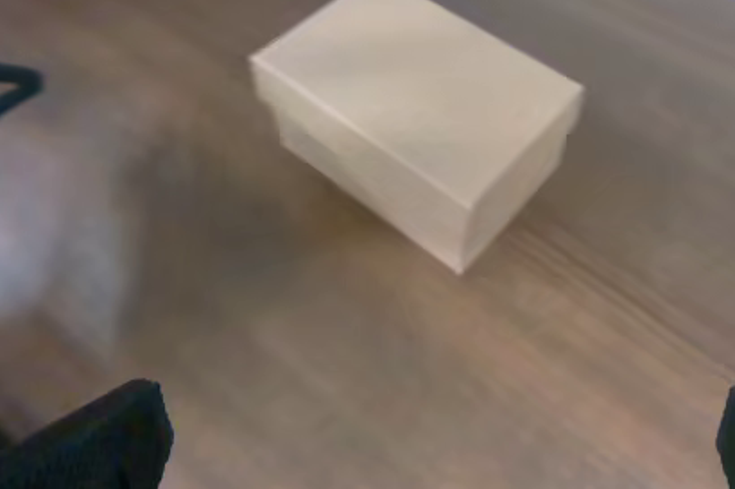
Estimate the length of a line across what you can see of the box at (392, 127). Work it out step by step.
Actual span ≈ 15.9 cm
Opposite edges: (347, 189), (469, 23)
Span in the image = sqrt((469 - 347)^2 + (189 - 23)^2) = 206 px
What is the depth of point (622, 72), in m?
0.567
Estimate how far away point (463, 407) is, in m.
0.388
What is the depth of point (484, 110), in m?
0.396
